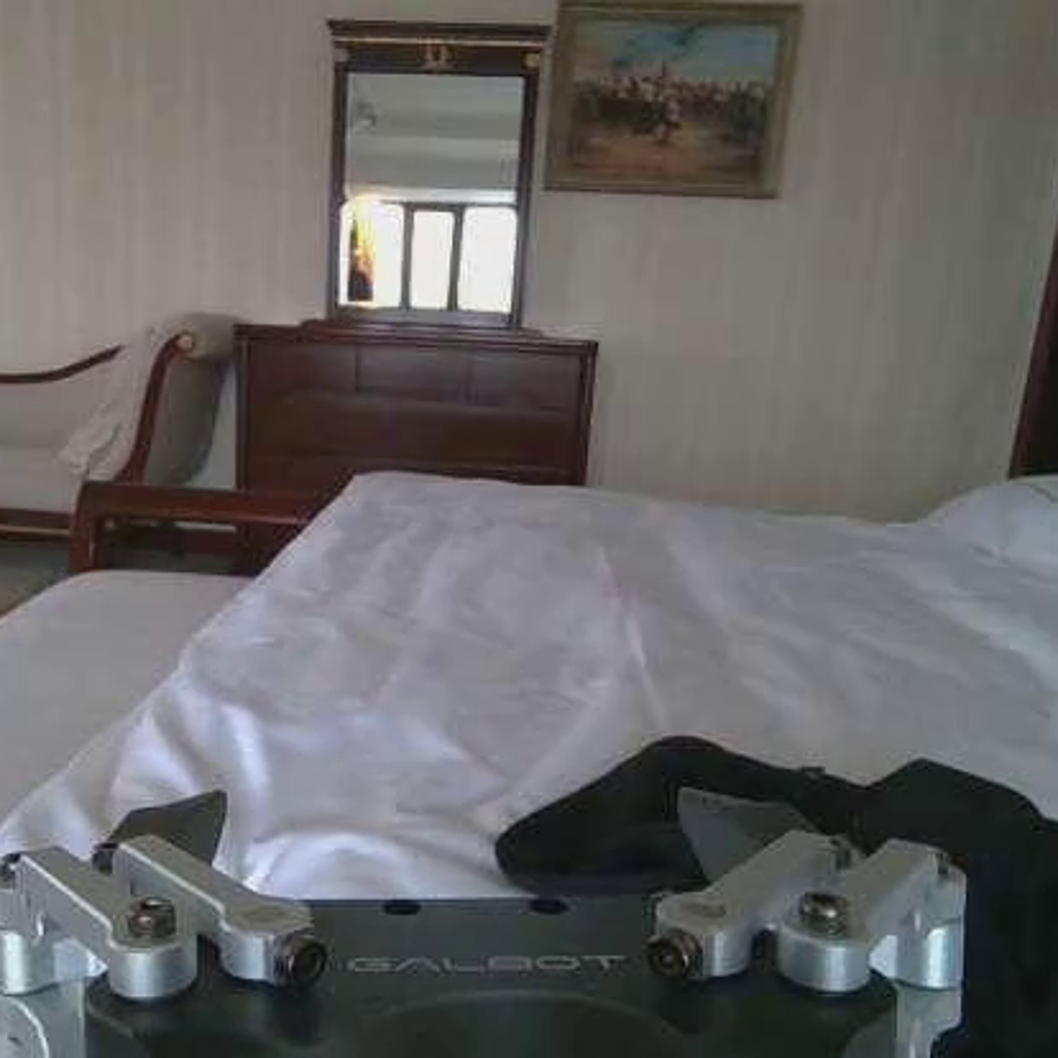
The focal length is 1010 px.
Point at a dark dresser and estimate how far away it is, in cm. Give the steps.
Pixel: (341, 399)
Opposite edges: (238, 408), (589, 408)
Size in the image = 589 - 238 = 351 px
Physical size ≈ 112.3 cm
Distance = focal length * physical size / size in the image = 1010 * 112.3 / 351 = 323.1 cm
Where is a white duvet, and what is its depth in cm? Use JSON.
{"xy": [461, 645], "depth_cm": 90.5}
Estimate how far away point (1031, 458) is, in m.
3.390
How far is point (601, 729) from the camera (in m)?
0.735
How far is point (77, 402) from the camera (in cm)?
361.8
